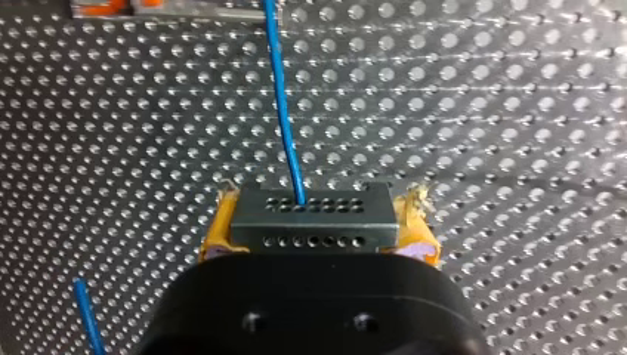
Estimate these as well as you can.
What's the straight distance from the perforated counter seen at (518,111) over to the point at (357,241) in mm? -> 218 millimetres
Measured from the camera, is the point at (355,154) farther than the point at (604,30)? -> yes
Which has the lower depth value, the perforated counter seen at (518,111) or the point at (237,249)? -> the point at (237,249)
